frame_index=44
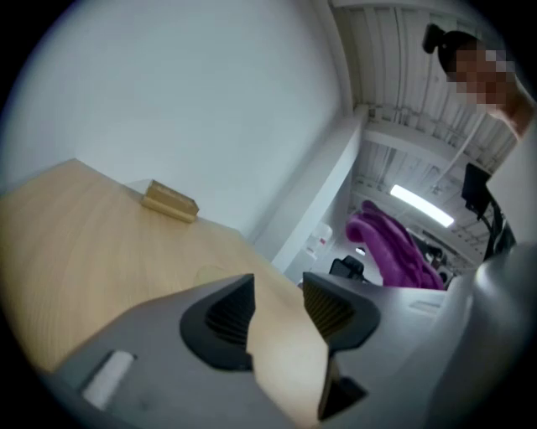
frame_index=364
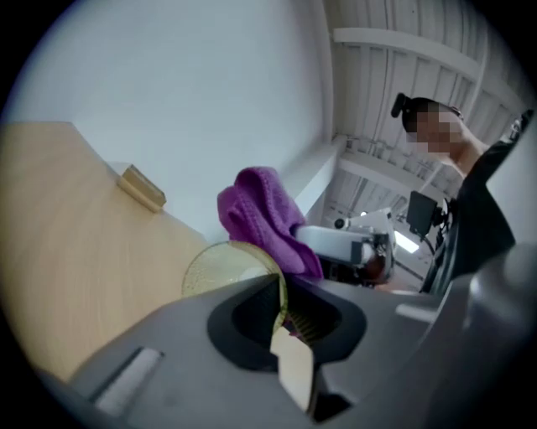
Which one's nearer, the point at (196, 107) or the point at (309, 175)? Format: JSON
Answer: {"estimate": "point at (196, 107)"}
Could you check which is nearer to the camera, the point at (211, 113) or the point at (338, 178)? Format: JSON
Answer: {"estimate": "point at (211, 113)"}
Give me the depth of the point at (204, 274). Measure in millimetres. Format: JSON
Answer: {"estimate_mm": 110}
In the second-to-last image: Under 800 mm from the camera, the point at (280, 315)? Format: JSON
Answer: {"estimate": true}
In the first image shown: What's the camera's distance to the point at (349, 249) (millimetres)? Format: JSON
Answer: {"estimate_mm": 3424}
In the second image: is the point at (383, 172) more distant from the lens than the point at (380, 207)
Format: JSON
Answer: {"estimate": false}
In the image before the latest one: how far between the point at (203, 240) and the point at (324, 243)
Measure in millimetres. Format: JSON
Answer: {"estimate_mm": 1500}
